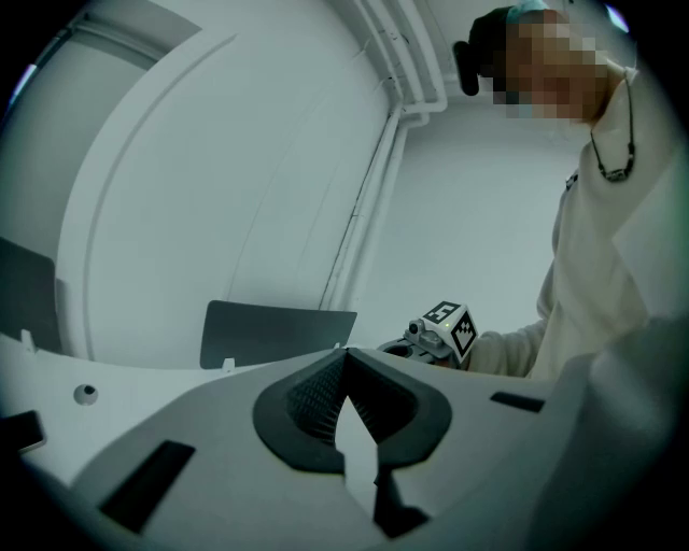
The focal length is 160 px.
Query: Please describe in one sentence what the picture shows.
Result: A wide-angle view from a gripper shows a person in a light long-sleeved top standing in a room with dark panels, overhead pipes and a device bearing black-and-white markers.
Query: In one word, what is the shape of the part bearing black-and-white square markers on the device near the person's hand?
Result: Cube
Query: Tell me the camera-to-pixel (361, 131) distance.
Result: 865 mm
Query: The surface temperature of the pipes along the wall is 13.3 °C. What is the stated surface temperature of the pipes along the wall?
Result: The stated surface temperature is 13.3 °C.
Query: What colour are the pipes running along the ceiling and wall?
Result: The pipes are white.
